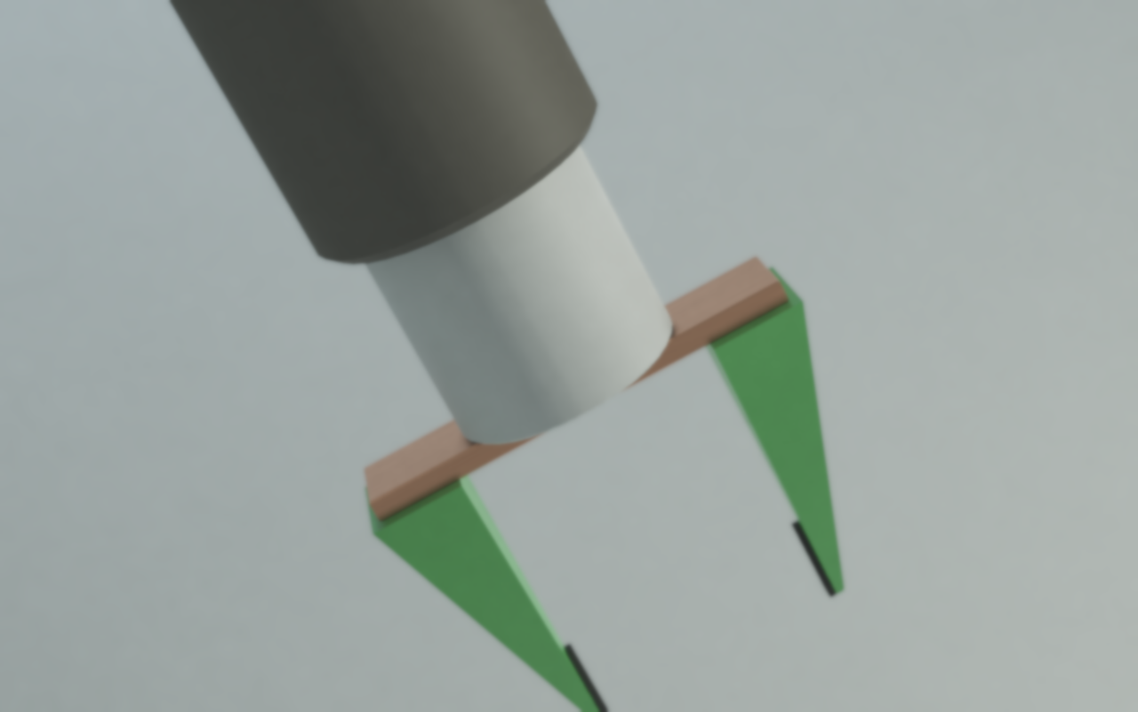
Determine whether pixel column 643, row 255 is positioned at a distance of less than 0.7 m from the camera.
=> No
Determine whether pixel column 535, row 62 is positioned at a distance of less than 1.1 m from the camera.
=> Yes
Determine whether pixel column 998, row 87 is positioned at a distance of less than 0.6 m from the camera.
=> No
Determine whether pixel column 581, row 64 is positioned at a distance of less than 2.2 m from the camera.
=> Yes
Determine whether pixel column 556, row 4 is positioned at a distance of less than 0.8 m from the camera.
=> No
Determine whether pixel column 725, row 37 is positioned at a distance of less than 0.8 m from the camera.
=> No
